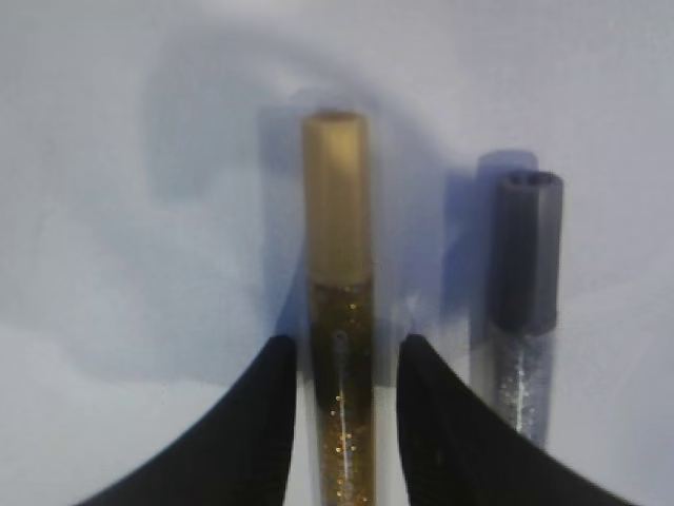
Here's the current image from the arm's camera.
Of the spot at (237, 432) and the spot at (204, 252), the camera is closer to the spot at (237, 432).
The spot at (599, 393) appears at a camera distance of 13.1 cm.
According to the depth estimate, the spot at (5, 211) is 10.4 cm from the camera.
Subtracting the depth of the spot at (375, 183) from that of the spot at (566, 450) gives 3.2 cm.
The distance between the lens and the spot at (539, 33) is 9.6 cm.
